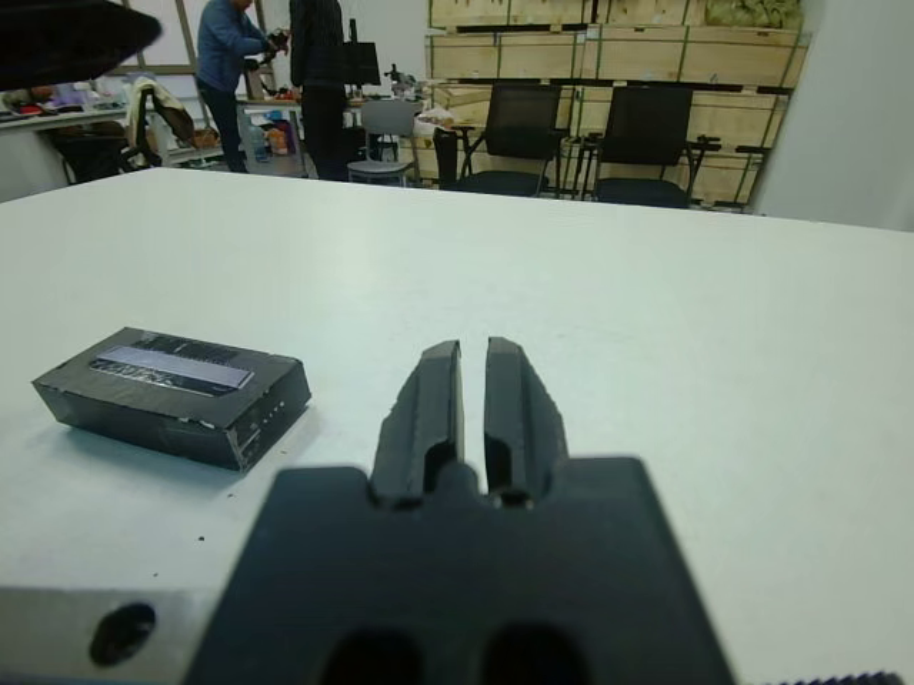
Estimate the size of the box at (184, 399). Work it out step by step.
Actual size ≈ 12.6 cm
Opposite edges: (46, 373), (295, 420)
Size in the image = √((295 − 46)² + (420 − 373)²) = 253 px
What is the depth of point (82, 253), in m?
0.431
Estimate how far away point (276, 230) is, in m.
0.501
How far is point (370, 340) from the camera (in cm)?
30.0
